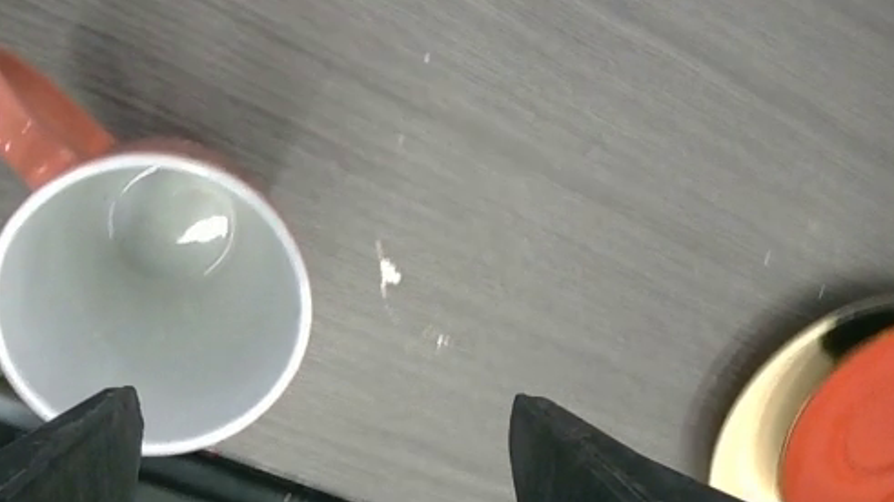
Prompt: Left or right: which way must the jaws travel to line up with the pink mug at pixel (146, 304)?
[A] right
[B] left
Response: B

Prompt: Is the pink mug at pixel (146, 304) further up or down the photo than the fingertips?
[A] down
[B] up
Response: B

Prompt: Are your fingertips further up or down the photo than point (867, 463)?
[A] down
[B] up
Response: B

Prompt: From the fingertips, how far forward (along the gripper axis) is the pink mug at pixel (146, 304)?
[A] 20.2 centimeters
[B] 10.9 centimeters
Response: B

